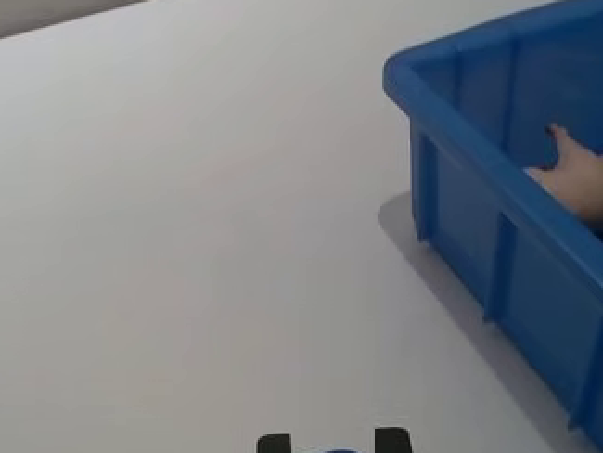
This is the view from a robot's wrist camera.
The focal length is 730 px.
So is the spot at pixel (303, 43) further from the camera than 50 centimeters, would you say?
No
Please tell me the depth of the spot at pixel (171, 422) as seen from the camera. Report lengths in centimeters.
22.8 centimeters
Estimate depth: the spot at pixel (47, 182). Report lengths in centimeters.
31.9 centimeters
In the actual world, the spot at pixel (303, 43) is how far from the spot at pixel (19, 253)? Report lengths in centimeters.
19.2 centimeters
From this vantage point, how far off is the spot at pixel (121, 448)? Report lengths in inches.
8.7 inches
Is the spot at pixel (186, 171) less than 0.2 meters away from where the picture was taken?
No
